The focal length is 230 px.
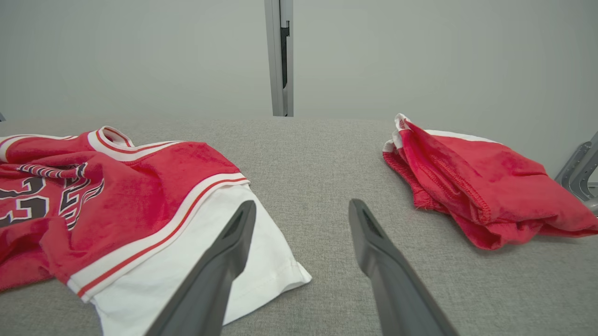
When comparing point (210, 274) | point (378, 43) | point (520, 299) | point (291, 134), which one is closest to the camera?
point (210, 274)

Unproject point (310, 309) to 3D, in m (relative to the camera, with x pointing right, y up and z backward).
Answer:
(0.009, -0.097, -0.153)

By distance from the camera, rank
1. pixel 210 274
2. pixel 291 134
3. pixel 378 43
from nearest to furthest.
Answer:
pixel 210 274, pixel 291 134, pixel 378 43

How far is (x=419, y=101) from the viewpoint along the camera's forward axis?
0.58 m

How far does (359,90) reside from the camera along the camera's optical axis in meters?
0.57

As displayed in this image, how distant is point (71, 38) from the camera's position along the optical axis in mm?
527

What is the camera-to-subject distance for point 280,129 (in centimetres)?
34.2

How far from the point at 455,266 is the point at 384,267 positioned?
0.500 ft

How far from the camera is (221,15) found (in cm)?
49.7

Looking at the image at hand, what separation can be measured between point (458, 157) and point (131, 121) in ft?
1.47

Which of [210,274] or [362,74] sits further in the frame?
[362,74]

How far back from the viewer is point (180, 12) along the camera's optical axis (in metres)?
0.50

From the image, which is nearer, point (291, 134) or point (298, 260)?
point (298, 260)

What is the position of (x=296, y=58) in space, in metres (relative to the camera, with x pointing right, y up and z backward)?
(-0.002, 0.255, -0.538)

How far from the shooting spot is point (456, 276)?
17.2 cm

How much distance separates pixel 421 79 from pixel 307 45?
287 millimetres

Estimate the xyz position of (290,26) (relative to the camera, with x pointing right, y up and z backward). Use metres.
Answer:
(-0.015, 0.311, -0.505)

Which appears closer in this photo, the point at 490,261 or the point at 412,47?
the point at 490,261

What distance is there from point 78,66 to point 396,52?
0.80 metres

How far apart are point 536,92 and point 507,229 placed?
63.9cm

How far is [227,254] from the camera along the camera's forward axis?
7.7 cm

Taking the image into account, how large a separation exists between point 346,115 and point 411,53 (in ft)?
0.66

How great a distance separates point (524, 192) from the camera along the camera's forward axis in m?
0.20
